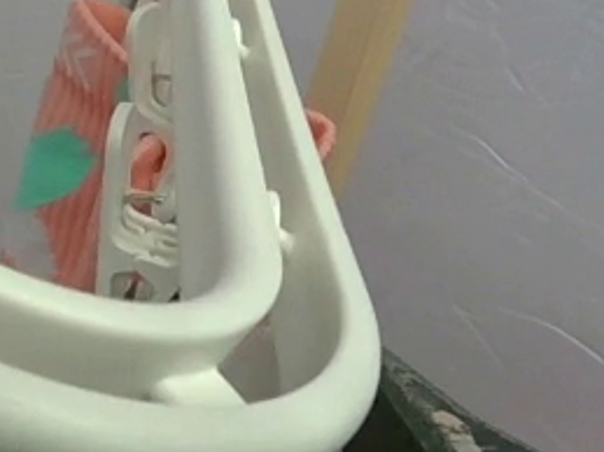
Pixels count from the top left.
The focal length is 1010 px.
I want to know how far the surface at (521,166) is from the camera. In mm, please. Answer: 598 mm.
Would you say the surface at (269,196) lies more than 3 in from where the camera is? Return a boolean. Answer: True
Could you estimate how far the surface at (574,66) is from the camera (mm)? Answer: 566 mm.
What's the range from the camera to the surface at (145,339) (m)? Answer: 0.083 m.
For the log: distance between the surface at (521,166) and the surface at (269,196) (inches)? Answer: 19.2 in.
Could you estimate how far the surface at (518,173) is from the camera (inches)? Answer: 23.6 in.
